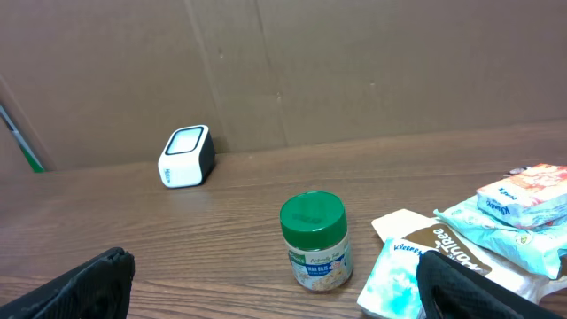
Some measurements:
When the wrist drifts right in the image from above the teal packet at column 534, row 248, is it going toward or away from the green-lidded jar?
Away from
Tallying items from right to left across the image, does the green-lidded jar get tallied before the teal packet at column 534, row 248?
No
